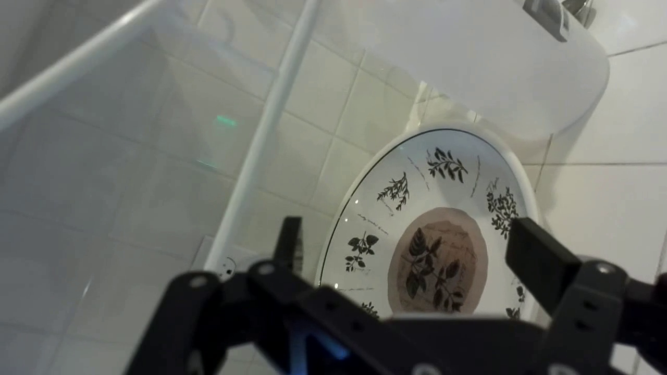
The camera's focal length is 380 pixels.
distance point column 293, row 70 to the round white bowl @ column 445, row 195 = 10.6 inches
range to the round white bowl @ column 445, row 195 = 18.6 inches
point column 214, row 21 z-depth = 19.2 inches
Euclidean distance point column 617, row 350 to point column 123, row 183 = 19.8 inches
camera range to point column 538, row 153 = 15.8 inches
